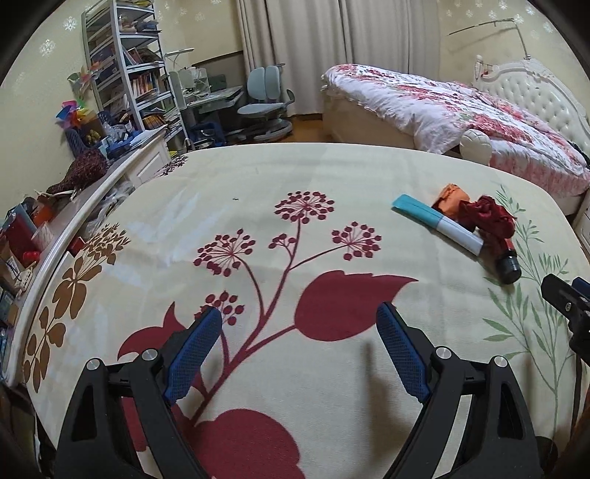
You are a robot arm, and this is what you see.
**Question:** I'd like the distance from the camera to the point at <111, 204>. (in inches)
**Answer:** 23.4

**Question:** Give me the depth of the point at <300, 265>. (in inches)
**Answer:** 6.7

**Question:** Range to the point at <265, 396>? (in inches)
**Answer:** 4.2

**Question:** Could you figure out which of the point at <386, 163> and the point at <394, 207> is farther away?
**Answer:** point at <386, 163>

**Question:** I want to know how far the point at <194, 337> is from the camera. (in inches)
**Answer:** 3.4

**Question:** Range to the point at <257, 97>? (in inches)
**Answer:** 78.9

